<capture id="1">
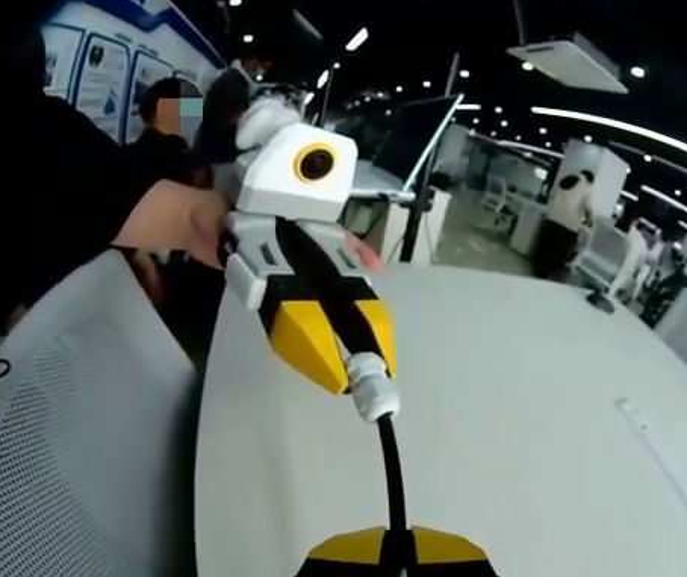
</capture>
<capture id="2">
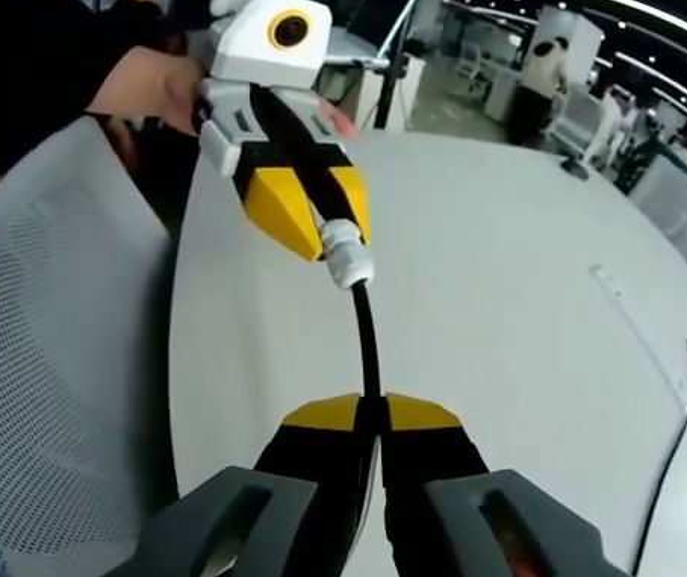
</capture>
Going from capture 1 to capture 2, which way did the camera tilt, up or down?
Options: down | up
down
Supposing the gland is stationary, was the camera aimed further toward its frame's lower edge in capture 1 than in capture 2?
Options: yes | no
no
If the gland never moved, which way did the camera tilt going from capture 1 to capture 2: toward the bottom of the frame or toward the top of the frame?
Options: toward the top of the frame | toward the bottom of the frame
toward the bottom of the frame
